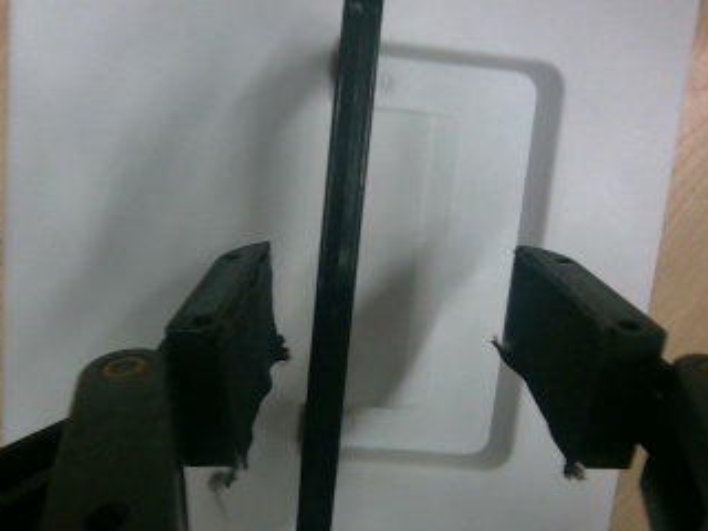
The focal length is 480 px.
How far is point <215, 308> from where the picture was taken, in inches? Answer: about 3.0 in
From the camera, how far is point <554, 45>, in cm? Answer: about 13.3 cm
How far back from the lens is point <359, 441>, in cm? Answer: about 14.3 cm
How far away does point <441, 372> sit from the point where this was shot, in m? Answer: about 0.142 m
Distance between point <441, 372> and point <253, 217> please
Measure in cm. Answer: about 7.1 cm
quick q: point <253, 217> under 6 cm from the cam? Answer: no
